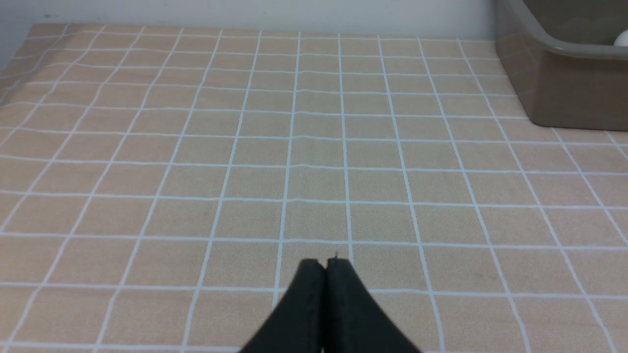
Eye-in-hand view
1. Identify the one closer to the camera: the surface at (x=579, y=194) or the surface at (x=2, y=249).
the surface at (x=2, y=249)
2. Identify the one closer to the camera: the surface at (x=552, y=139) or the surface at (x=582, y=267).
the surface at (x=582, y=267)
3. distance from camera to the surface at (x=511, y=159)?
roughly 376 mm
4. Give the depth of the surface at (x=172, y=136) relative to the camera.
roughly 390 mm
5. What's the depth of the surface at (x=450, y=190) in this frame?
roughly 346 mm
6. How far is the surface at (x=2, y=249) away from the surface at (x=579, y=194)?
roughly 416 mm
